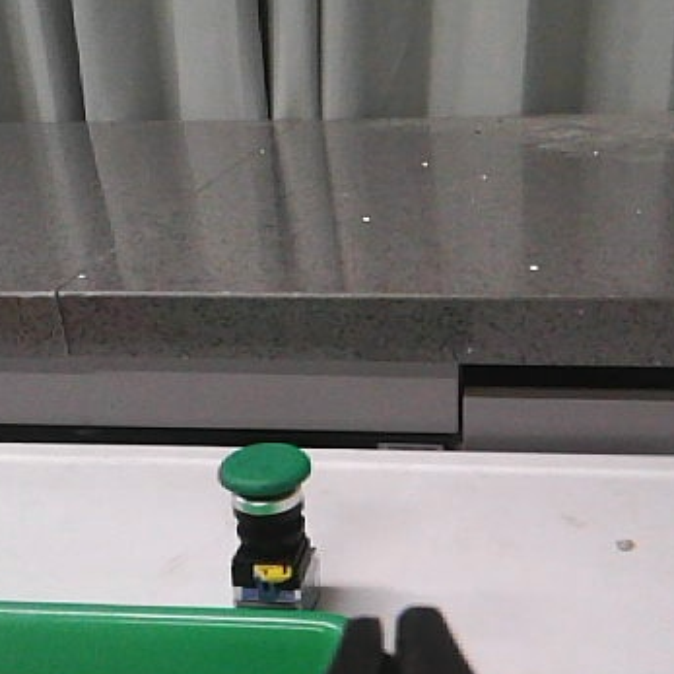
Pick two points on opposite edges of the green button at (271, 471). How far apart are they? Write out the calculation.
True size ≈ 3.6 cm
Endpoints: (220, 471), (309, 471)
Apparent size = 309 - 220 = 89 px
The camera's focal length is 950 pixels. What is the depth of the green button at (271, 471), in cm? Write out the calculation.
Depth = focal length × true size / apparent size = 950 × 3.6 / 89 = 38.4 cm
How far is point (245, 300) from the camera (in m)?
0.52
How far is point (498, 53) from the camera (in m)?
1.05
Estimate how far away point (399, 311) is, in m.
0.52
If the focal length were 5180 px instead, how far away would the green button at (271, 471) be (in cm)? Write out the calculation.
Depth = focal length × true size / apparent size = 5180 × 3.6 / 89 = 209.5 cm
